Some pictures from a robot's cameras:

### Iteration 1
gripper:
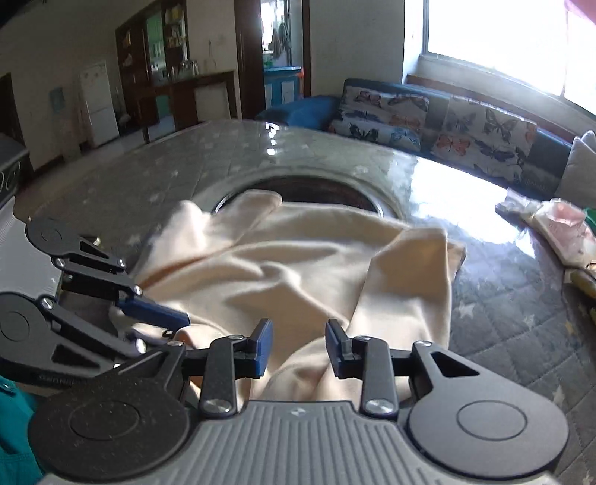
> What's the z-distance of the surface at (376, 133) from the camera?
154 cm

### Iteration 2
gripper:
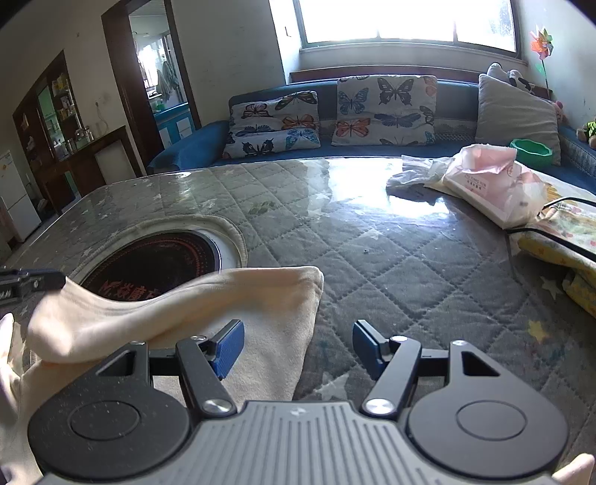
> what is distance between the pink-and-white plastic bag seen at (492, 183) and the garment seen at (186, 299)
31 cm
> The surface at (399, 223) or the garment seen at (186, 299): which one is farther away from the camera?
the surface at (399, 223)
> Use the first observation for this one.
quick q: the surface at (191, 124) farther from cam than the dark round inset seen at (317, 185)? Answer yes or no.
yes
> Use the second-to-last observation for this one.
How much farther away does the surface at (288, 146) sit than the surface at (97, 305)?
34 cm
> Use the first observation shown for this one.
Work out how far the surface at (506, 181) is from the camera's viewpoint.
126 cm
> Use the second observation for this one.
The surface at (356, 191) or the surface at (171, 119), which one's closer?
the surface at (356, 191)
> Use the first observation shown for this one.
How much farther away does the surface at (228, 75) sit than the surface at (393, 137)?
84 cm
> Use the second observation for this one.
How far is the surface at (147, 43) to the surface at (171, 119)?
150 cm
